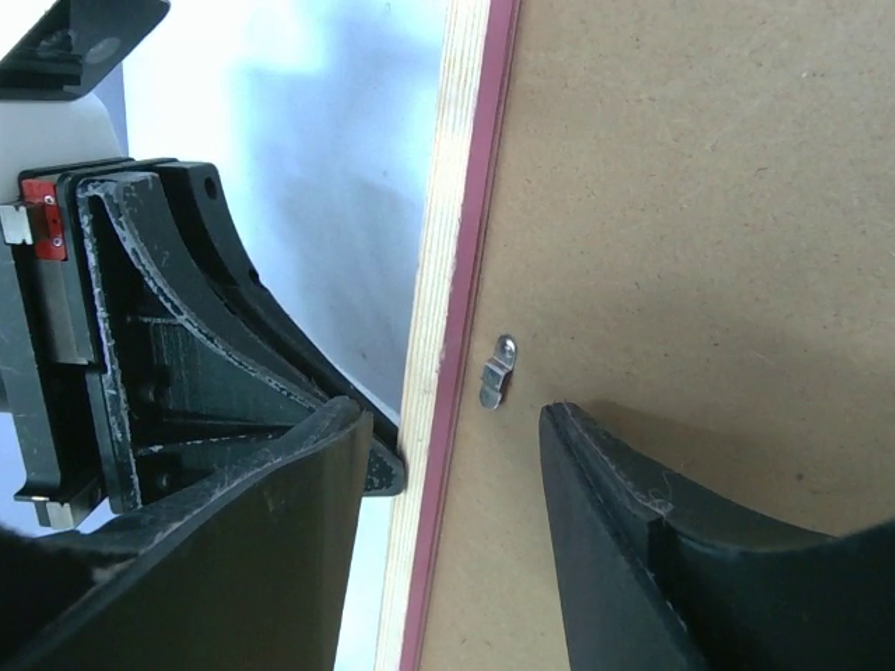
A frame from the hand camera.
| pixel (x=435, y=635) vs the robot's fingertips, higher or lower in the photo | lower |
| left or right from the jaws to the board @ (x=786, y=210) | right |
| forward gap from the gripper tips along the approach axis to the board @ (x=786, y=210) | 7 mm |
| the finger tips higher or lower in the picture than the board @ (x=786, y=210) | lower |
